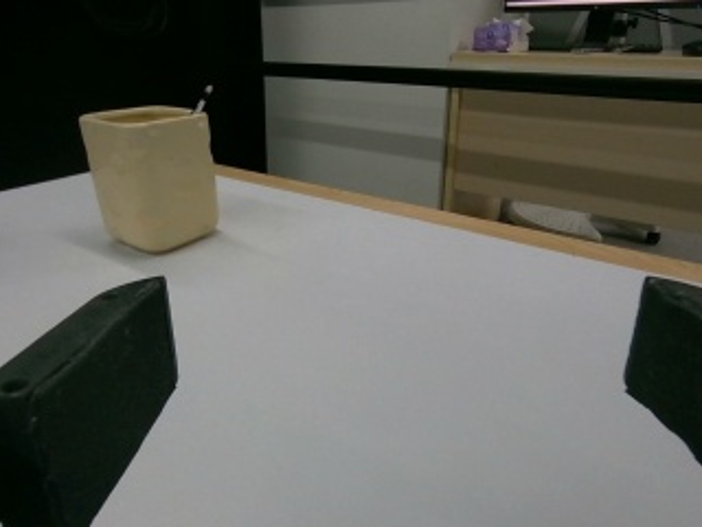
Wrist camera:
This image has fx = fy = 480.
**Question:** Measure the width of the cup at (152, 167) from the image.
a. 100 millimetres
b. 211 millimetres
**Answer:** a.

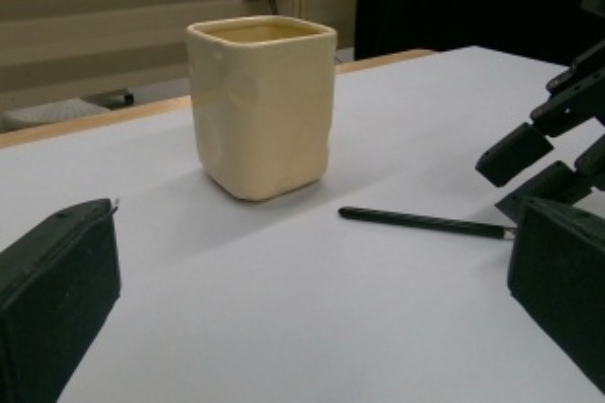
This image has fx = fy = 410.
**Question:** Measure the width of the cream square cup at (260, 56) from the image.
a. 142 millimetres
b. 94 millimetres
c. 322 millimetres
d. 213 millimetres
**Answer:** b.

